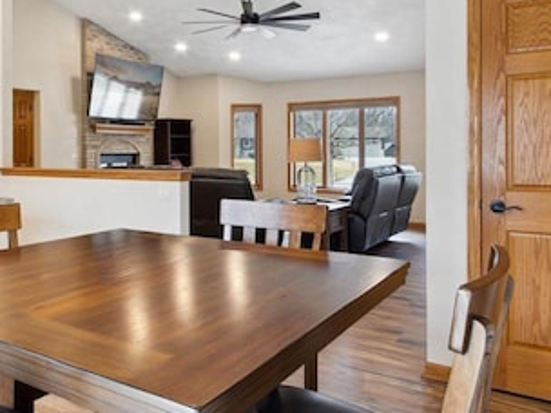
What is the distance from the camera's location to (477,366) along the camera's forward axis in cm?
98

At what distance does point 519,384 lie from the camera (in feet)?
10.3

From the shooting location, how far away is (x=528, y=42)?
9.64 ft

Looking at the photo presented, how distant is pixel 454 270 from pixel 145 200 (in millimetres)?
2121

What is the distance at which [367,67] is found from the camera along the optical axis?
9.43 m

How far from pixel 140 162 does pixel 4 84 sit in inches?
177

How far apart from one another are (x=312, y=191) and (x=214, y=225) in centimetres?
365

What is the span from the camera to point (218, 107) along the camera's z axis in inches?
393

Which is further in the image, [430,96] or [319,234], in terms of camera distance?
[430,96]

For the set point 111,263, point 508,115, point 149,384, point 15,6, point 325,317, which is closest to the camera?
point 149,384

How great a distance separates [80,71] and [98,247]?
251 inches

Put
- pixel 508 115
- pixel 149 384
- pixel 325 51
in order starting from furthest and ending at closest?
pixel 325 51 > pixel 508 115 > pixel 149 384

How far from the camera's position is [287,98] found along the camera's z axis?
34.3 feet

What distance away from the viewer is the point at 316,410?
59.6 inches

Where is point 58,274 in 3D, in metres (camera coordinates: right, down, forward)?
(-0.63, 0.20, 1.63)

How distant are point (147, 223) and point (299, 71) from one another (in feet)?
20.3

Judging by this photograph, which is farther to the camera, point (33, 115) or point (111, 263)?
point (33, 115)

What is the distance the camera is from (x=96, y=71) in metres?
7.64

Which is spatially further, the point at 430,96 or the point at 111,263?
the point at 430,96

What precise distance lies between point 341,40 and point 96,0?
3.45 meters

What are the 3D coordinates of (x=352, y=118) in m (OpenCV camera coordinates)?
(1.25, -1.52, 10.15)

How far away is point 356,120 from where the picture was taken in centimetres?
1012

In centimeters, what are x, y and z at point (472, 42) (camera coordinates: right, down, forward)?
(94, -82, 302)
